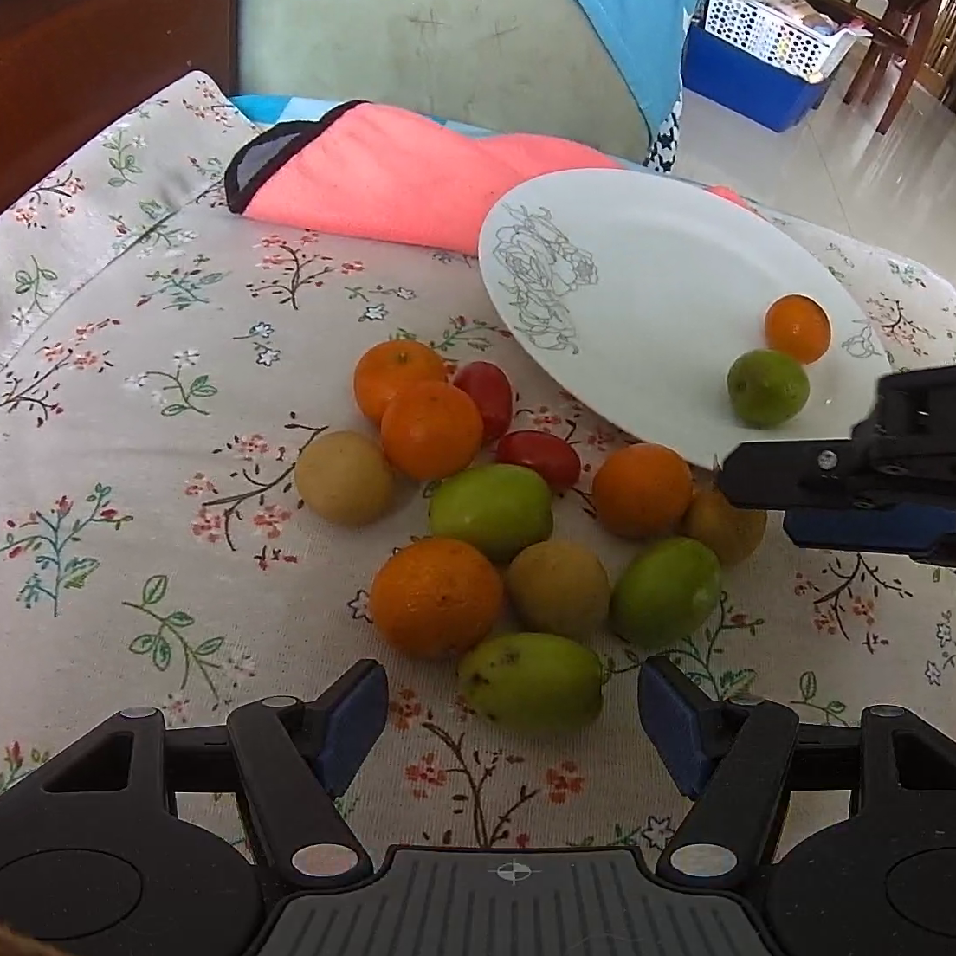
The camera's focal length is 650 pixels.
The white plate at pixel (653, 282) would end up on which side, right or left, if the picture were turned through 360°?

Right

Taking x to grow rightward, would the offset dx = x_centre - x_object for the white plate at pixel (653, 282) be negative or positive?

Negative

